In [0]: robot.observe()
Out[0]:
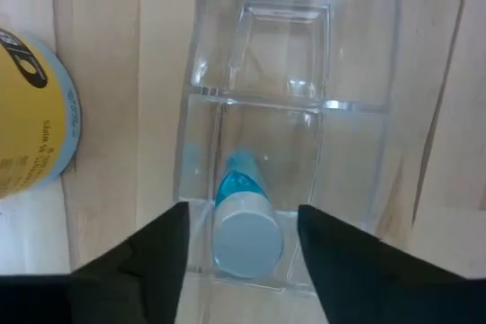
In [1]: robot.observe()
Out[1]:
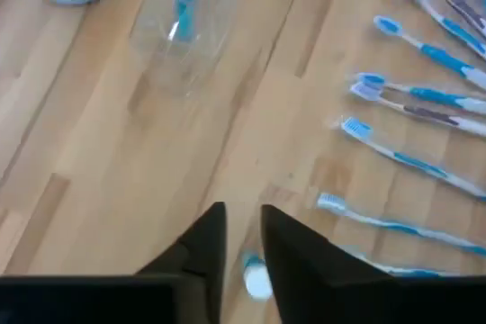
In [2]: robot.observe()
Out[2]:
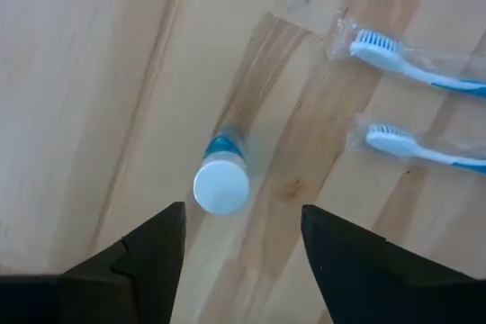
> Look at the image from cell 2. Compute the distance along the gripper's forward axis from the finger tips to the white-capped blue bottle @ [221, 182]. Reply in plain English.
Looking down the gripper's axis, the fingertips are behind the white-capped blue bottle @ [221, 182] by 8 mm.
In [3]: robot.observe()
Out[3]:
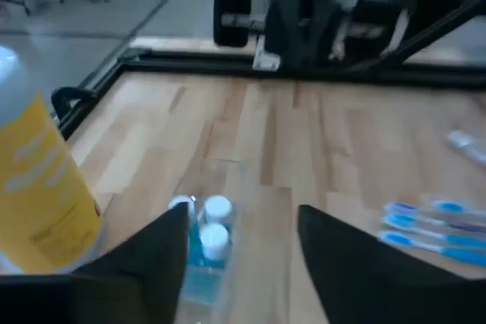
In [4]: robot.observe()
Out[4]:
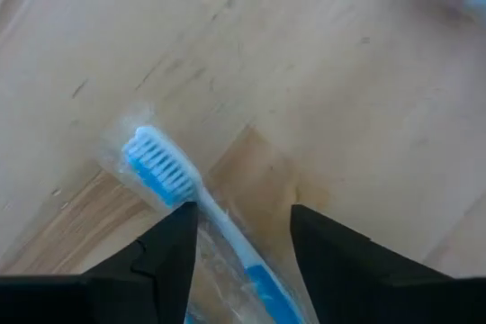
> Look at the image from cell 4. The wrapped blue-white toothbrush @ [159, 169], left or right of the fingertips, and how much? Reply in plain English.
I need to move sideways to line up with the wrapped blue-white toothbrush @ [159, 169], and the move is 31 mm left.
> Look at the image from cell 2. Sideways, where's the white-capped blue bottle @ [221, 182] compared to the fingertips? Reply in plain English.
Seen from the wrist camera, the white-capped blue bottle @ [221, 182] is offset from the fingertips by 8 mm left.
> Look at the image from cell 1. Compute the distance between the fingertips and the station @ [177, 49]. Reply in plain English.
Measured at the fingertips, my distance to the station @ [177, 49] is 282 mm.
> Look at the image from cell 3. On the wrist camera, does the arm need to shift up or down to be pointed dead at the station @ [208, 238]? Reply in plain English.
To be aimed dead at the station @ [208, 238], I should move in my camera view down.
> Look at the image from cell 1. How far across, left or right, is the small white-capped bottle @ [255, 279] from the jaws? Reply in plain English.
The off-center distance of the small white-capped bottle @ [255, 279] from the gripper centerline is 18 mm right.
